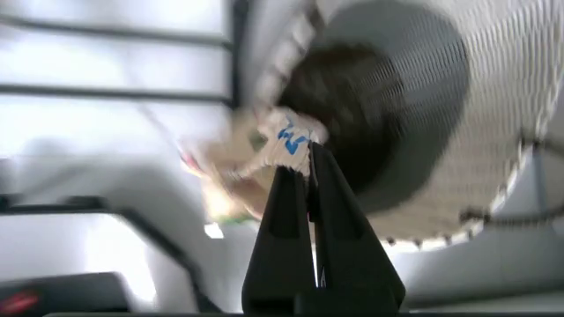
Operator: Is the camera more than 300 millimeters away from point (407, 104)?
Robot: yes
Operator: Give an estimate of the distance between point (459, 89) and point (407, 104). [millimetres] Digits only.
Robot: 129
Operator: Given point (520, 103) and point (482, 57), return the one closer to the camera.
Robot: point (520, 103)
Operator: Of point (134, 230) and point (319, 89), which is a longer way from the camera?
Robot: point (319, 89)
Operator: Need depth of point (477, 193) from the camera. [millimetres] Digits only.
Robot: 373
